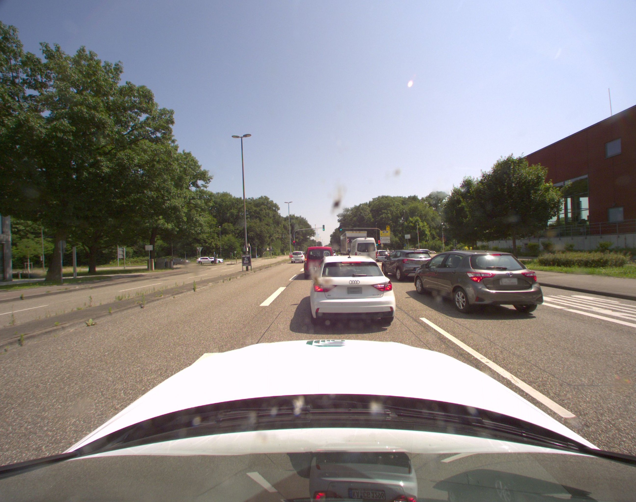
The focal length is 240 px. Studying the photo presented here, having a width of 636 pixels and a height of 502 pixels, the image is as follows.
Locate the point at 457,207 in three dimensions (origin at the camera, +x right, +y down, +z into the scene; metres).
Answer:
(13.30, -4.12, 23.45)

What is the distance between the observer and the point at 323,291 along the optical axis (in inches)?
182

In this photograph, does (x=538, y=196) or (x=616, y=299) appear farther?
(x=538, y=196)

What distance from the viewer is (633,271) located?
33.2 ft

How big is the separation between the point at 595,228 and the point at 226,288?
3251 cm

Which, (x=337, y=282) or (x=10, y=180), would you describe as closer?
(x=337, y=282)

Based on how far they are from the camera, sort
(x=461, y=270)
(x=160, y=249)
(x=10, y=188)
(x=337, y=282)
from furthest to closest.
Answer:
1. (x=160, y=249)
2. (x=10, y=188)
3. (x=461, y=270)
4. (x=337, y=282)

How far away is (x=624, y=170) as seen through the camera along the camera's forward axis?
20.1 metres

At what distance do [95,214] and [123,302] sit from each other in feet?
48.5

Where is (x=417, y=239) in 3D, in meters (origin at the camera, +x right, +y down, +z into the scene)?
(18.79, -2.04, 47.04)

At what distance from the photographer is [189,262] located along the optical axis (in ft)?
188

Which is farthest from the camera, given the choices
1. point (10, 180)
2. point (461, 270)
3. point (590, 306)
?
point (10, 180)

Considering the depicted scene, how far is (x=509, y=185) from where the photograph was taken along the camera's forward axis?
688 inches

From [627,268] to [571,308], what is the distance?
934 centimetres

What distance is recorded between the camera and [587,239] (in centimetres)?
2163

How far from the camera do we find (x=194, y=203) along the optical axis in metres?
34.0

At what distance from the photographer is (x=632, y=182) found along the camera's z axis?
771 inches

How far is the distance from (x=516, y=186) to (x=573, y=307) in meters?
14.6

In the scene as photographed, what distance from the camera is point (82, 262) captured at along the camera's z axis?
221ft

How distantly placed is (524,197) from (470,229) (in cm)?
601

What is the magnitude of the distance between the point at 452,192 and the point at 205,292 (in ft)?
81.4

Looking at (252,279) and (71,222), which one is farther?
(71,222)

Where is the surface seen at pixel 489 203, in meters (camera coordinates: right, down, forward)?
(12.74, -3.48, 18.20)
